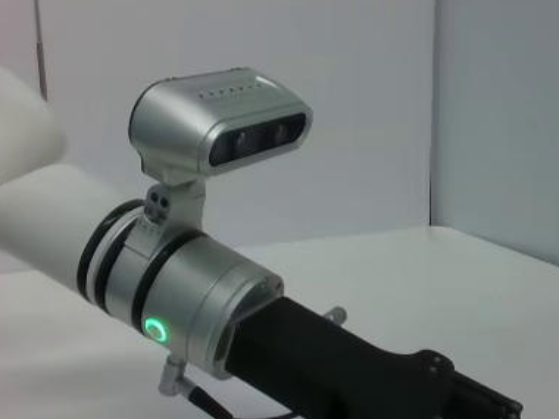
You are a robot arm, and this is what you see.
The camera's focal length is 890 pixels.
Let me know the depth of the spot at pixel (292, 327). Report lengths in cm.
approximately 40 centimetres

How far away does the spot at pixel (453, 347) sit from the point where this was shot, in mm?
approximately 609 millimetres

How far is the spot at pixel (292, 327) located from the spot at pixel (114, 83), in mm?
approximately 473 millimetres

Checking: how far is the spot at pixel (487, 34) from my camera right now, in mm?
approximately 864 millimetres

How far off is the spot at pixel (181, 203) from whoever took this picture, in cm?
approximately 42 centimetres

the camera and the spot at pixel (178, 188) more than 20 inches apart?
no

